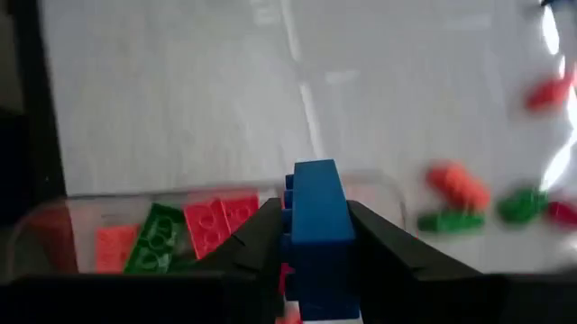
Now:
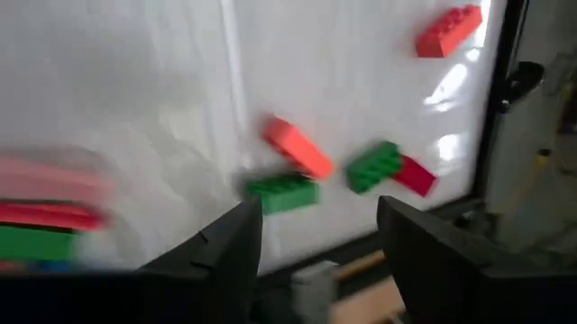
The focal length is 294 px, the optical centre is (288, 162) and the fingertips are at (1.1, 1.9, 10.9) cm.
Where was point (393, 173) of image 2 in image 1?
[540, 210]
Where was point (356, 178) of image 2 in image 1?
[511, 213]
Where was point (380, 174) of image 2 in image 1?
[530, 210]
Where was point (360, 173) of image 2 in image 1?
[513, 209]
